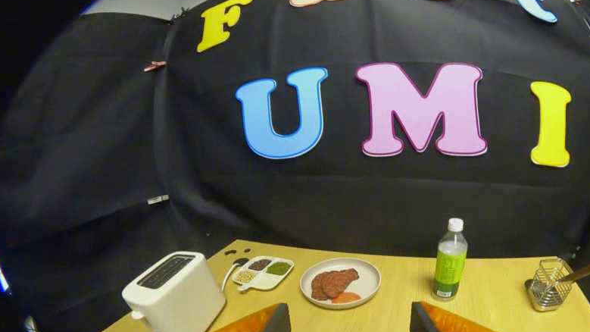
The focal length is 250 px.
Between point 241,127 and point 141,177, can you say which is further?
point 141,177

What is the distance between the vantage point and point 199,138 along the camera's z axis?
0.974 meters

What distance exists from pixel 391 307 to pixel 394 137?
500mm

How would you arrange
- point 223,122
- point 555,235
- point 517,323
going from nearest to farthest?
1. point 517,323
2. point 555,235
3. point 223,122

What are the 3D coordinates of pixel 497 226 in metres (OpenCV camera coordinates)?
(0.585, 0.179, 0.529)

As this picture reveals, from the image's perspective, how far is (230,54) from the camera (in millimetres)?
860

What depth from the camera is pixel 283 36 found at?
75.5 centimetres

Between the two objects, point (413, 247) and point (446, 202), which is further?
point (413, 247)

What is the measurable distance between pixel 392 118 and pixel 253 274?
625 mm

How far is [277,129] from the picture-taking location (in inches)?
31.67

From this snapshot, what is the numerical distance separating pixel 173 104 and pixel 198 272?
903 mm

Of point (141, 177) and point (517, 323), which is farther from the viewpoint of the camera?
point (141, 177)

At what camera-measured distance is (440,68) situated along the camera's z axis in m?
0.557

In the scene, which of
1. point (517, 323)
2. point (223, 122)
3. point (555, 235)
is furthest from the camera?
point (223, 122)

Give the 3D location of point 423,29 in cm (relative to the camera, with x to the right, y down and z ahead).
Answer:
(32.9, -49.2, 55.8)

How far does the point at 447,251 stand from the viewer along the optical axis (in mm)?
372

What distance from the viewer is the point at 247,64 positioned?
0.828 m

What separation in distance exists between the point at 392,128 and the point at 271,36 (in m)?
0.571

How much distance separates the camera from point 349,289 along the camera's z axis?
1.643 ft

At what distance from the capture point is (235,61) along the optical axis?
85.2 centimetres

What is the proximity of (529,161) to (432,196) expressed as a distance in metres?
0.329

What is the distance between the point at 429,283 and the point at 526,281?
26.4 cm

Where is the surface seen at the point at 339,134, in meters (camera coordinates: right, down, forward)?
(0.126, -0.107, 0.715)
